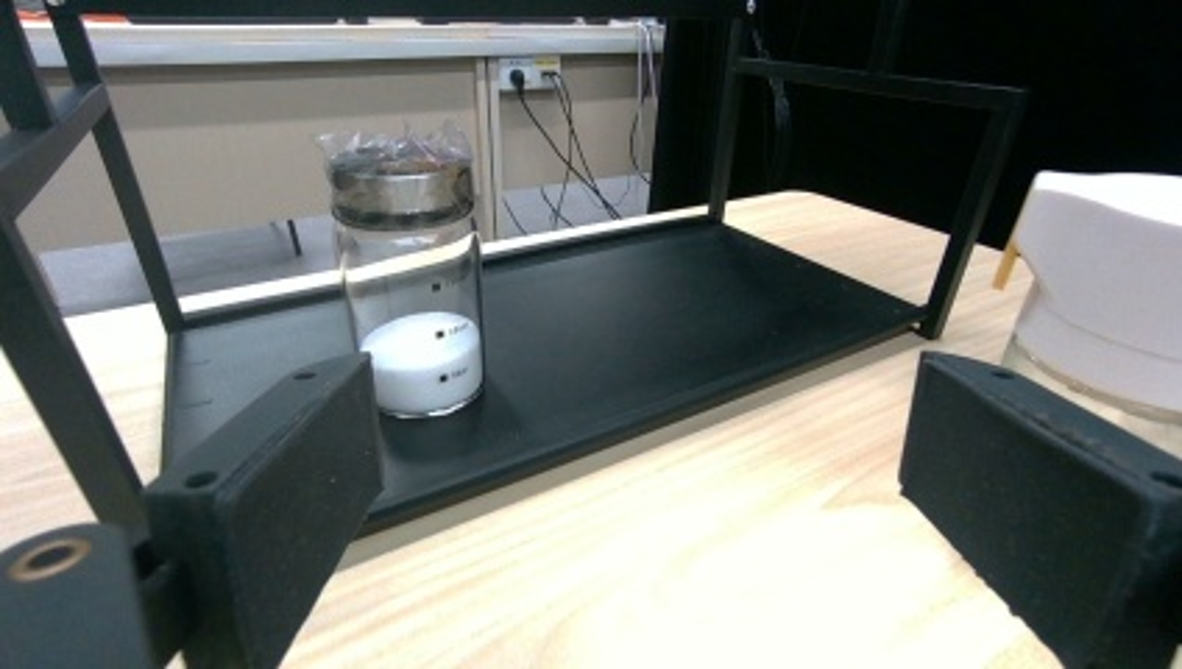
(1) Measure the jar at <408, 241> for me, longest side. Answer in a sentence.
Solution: Based on the photo, the length of the jar at <408, 241> is estimated at 10.5 centimeters.
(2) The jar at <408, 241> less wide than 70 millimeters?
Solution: yes
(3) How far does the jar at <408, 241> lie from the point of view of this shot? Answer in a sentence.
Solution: Seen from the camera, the jar at <408, 241> lies at a depth of 22.5 centimeters.
